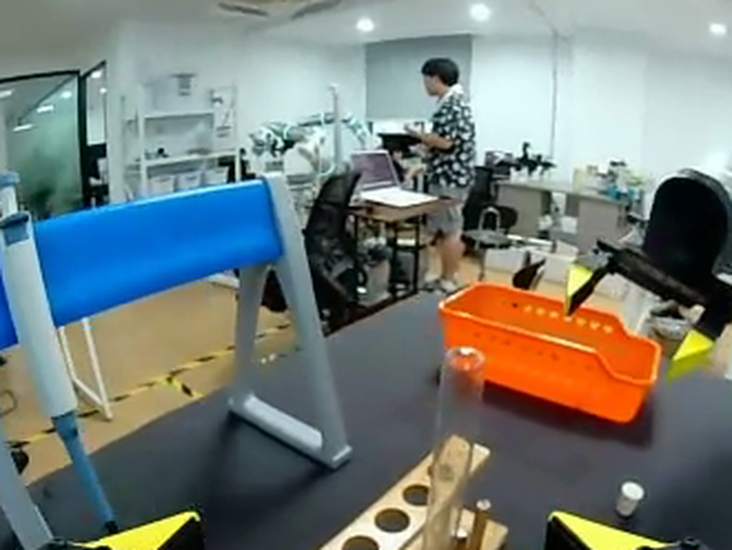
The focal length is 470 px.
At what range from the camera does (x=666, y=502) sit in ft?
1.17

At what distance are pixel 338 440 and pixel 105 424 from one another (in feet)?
5.68

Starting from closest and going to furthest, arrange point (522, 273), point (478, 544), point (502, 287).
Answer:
1. point (478, 544)
2. point (502, 287)
3. point (522, 273)

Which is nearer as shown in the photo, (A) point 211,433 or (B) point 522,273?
(A) point 211,433

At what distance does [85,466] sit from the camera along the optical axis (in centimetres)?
23.4

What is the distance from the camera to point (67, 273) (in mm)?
258

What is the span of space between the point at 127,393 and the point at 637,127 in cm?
504.6

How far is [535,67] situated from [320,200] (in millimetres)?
4376

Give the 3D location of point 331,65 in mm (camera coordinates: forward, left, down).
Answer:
(5867, 455, -2829)

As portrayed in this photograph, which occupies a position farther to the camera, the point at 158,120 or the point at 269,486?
the point at 158,120

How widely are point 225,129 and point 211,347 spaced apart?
123.32 inches

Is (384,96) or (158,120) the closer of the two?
(158,120)

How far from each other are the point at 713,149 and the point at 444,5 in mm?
3073

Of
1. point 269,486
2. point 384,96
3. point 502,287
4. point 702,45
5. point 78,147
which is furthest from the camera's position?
point 384,96

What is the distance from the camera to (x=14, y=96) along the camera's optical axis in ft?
13.35

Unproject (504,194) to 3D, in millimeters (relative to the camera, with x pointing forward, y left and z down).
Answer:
(4057, -1225, -748)

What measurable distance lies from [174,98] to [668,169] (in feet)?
16.69

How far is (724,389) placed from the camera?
0.56 m

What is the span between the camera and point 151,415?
5.851ft

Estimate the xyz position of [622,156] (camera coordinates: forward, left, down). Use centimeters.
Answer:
(440.6, -269.3, -136.1)

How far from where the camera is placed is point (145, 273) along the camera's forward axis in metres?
0.30

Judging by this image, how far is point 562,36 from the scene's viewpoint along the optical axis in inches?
179.92

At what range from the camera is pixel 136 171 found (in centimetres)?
423.2
